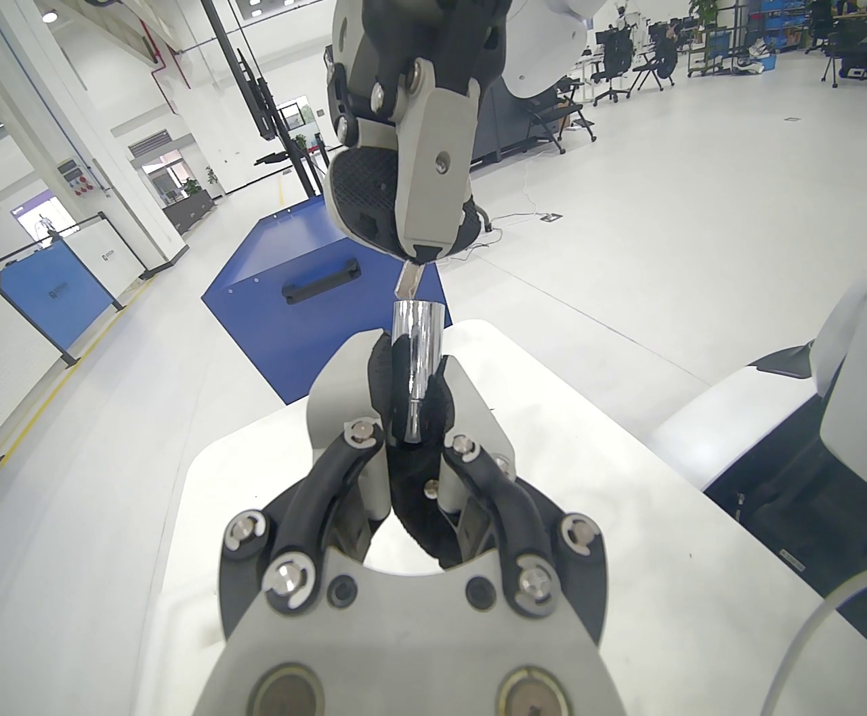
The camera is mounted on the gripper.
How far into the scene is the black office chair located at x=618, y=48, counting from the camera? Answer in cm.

Depth: 433.6 cm.

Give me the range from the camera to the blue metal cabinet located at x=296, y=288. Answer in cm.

55.9 cm, roughly.

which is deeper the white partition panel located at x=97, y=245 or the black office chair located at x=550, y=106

The white partition panel is deeper.

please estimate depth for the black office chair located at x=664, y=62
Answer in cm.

About 458.3 cm.

